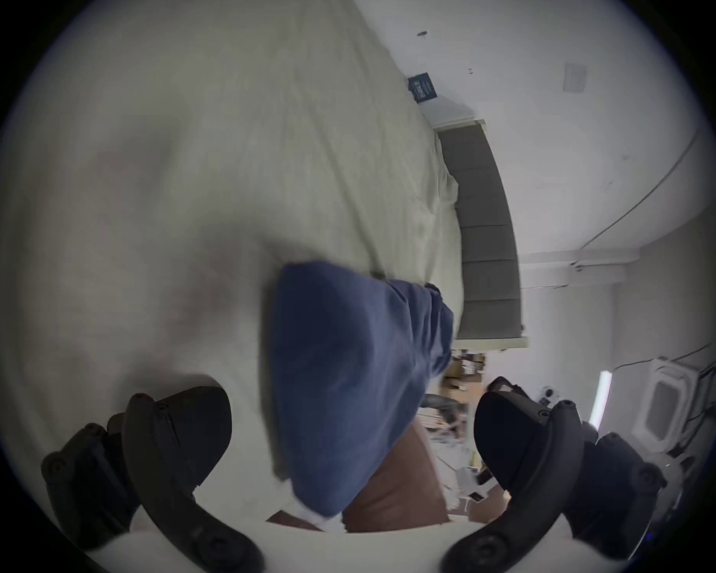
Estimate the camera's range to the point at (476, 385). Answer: Roughly 3445 millimetres.
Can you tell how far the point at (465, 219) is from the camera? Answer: Roughly 867 millimetres.
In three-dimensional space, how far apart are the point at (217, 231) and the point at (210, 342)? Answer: Roughly 51 millimetres.
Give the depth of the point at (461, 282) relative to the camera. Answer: Roughly 827 millimetres.
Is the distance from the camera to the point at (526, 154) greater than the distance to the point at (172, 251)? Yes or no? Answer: Yes.
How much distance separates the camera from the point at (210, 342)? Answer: Roughly 83 millimetres.
